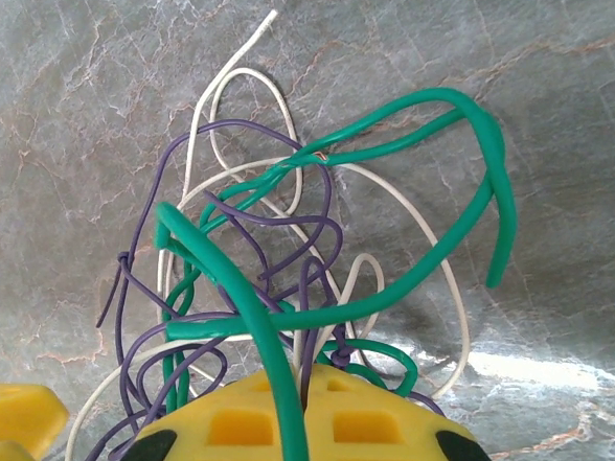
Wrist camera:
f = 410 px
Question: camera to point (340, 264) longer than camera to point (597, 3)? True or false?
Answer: True

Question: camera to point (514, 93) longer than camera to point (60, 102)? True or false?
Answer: False

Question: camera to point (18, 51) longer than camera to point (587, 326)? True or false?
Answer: True

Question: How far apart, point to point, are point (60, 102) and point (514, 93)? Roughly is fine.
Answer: 206mm

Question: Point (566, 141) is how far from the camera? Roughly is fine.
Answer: 95mm

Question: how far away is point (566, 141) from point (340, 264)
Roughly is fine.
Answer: 71mm

